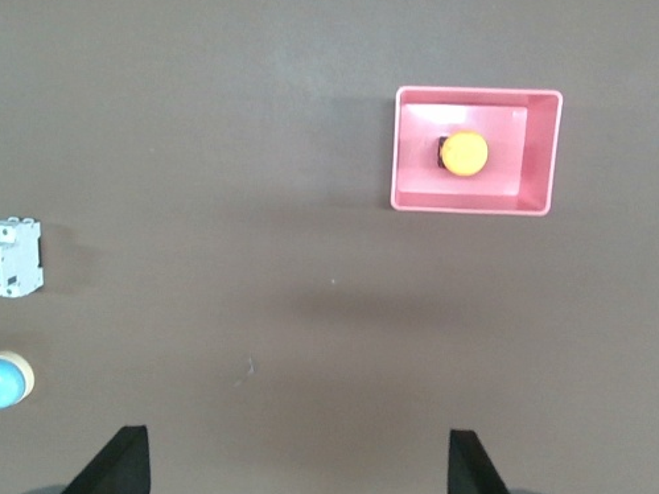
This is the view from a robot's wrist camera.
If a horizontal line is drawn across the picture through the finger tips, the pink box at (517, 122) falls above it.
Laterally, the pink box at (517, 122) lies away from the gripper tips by 19.5 cm right.
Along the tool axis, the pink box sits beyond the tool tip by 36.7 cm.
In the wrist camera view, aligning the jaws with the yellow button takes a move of 12.3 cm right and 11.7 cm up.
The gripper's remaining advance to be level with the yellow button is 29.3 cm.
